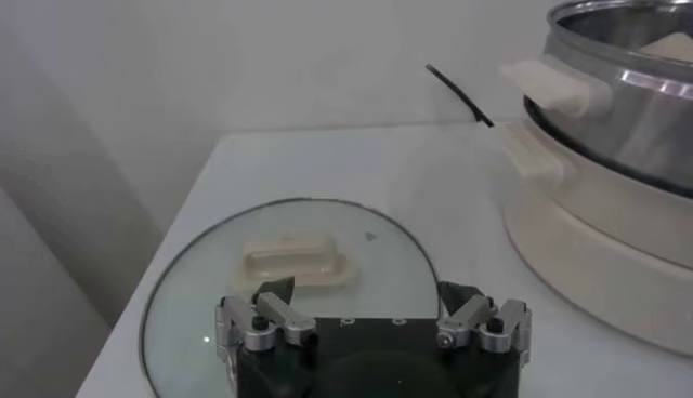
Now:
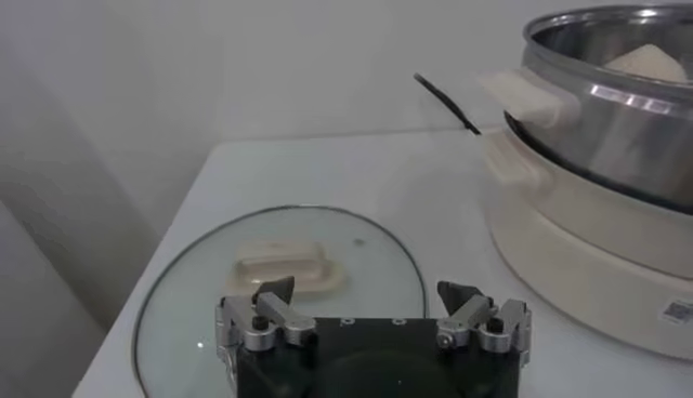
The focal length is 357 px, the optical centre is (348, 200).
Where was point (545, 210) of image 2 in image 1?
[567, 204]
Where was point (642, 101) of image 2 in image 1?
[677, 87]
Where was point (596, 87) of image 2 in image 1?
[627, 73]
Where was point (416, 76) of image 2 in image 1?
[428, 66]
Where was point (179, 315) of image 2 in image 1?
[186, 309]
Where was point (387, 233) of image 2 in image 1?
[398, 227]
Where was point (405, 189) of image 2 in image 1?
[416, 183]
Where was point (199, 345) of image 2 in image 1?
[206, 340]
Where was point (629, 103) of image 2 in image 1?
[663, 89]
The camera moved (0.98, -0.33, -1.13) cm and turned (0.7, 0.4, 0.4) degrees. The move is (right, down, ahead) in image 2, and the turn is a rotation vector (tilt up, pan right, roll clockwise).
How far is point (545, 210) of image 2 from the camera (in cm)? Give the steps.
Match in image 1: (567, 204)
Lens distortion: small
Without the rotation = (567, 204) rotated by (-0.7, -0.4, -0.4) degrees = (564, 207)
Shift in x = 564 - 545 = 19 px
Pixels from centre = 564 - 348 = 216 px
Depth = (focal length * move right - pixels from centre * move ahead) / shift = (357 * 0.98 - 216 * (-1.13)) / 19 = (349.86 - (-244.08)) / 19 = 593.94 / 19 = 31.3 cm
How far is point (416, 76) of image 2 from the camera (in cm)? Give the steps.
Match in image 1: (428, 66)
Lens distortion: small
Without the rotation = (428, 66) rotated by (-0.7, -0.4, -0.4) degrees = (424, 71)
Shift in x = 424 - 416 = 8 px, too small to triangulate
Depth ≈ 57.4 cm
